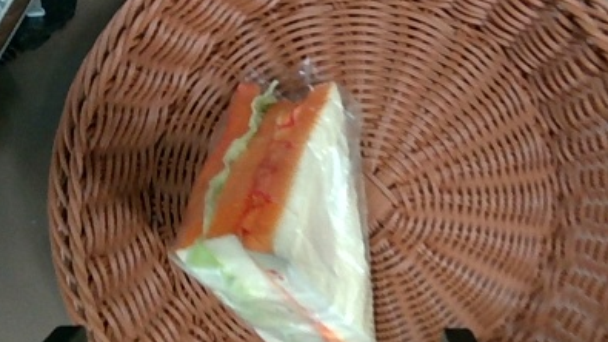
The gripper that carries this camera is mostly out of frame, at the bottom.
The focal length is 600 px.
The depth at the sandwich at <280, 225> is 202 millimetres.
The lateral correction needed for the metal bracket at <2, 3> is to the left.
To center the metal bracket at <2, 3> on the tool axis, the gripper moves 112 millimetres to the left and 96 millimetres up.
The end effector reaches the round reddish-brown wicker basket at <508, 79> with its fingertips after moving 115 millimetres to the right, 63 millimetres up and 159 millimetres forward.
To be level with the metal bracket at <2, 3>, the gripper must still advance 92 millimetres.
